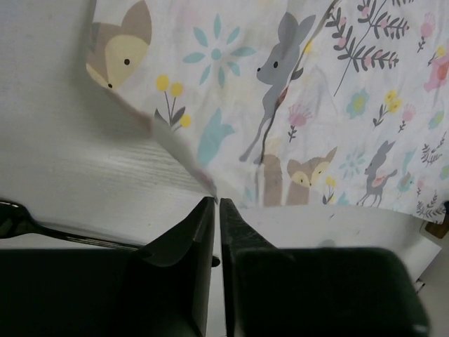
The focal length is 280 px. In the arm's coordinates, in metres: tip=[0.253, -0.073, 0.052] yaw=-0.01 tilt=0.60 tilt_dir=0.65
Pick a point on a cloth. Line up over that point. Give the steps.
Cloth: at (287, 103)
Spot straight below the gripper: (186, 167)
Offset right in the picture ≈ 0.079 m
Offset up in the picture ≈ 0.032 m
Picture right, in the arm's axes = (cos(yaw), sin(yaw)) = (cos(-0.01), sin(-0.01)) = (1.000, -0.010)
Picture up, in the arm's axes = (-sin(yaw), cos(yaw)) = (0.010, 1.000)
Move = offset right * picture right + offset up * picture up = 0.079 * (1.000, -0.010) + 0.032 * (0.010, 1.000) = (0.079, 0.031) m
New position = tip + move = (0.253, -0.073) + (0.079, 0.031) = (0.332, -0.042) m
Length of the move = sqrt(0.079^2 + 0.031^2) = 0.085 m
Lined up already (within 0.02 m)? 0.085 >= 0.02, so no
